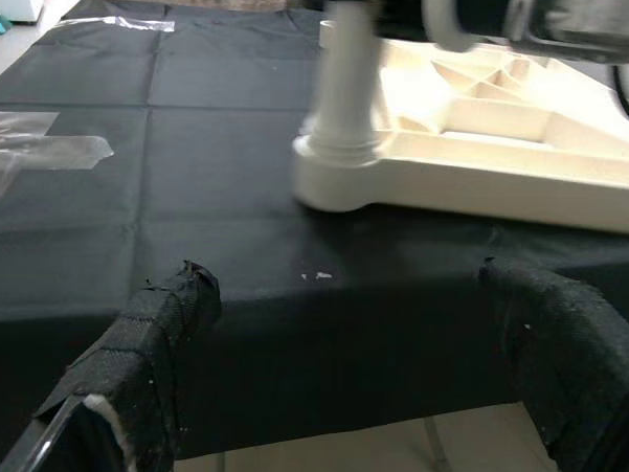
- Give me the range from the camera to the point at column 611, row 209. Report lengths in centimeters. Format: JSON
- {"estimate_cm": 27.5}
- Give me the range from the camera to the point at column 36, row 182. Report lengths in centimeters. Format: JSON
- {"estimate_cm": 27.5}
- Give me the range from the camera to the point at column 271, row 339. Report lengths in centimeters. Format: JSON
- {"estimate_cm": 22.2}
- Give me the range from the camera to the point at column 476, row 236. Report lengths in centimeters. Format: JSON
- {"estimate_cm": 27.4}
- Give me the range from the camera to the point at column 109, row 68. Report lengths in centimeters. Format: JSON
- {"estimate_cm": 47.6}
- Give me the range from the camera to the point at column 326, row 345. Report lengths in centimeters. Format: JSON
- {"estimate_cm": 22.9}
